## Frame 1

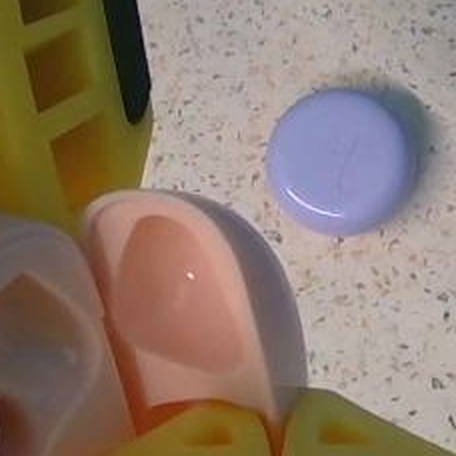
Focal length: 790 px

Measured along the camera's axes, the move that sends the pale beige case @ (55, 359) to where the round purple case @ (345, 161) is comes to 4.7 centimeters right, 1.8 centimeters up and 16.7 centimeters forward.
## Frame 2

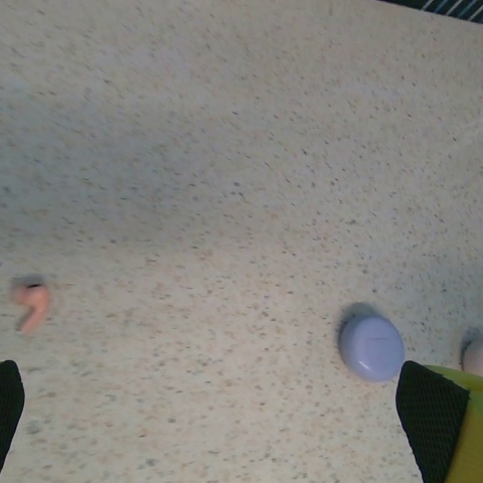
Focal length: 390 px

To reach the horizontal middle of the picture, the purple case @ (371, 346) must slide left.
